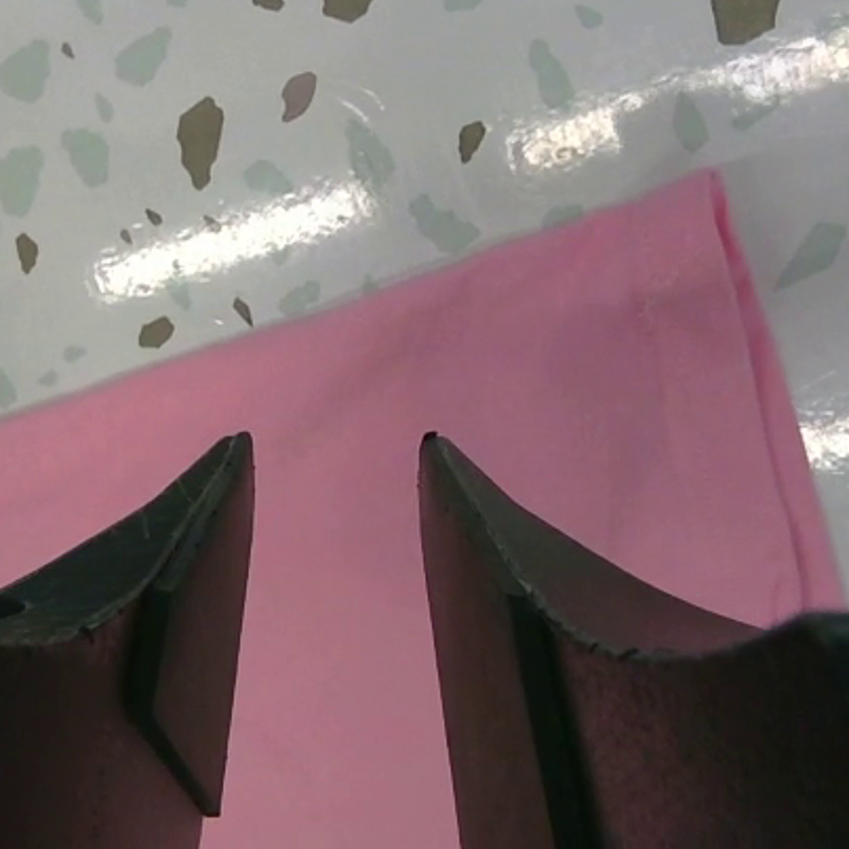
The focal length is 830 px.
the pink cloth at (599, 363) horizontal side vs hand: right
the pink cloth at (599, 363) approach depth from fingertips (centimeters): 5
